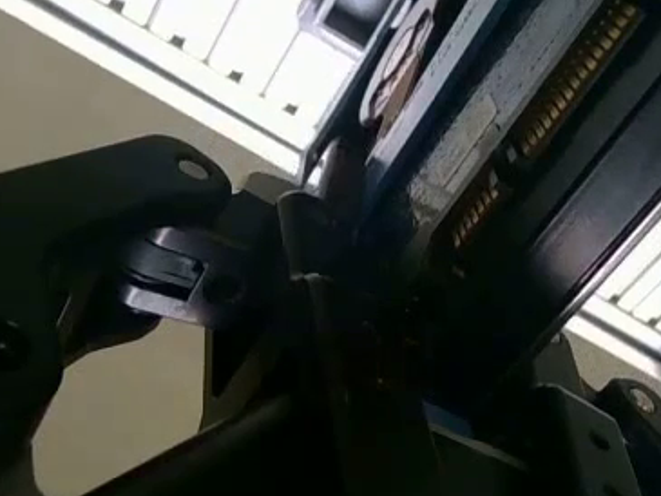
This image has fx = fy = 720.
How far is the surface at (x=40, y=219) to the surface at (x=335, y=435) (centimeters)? ~4.2 centimeters.
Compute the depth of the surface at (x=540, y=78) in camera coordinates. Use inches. ~3.8 inches.
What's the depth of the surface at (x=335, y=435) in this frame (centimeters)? ~7.2 centimeters.
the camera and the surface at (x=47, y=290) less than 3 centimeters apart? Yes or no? No.
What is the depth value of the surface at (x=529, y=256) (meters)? ~0.099 meters.
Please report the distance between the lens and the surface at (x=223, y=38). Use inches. ~17.5 inches.
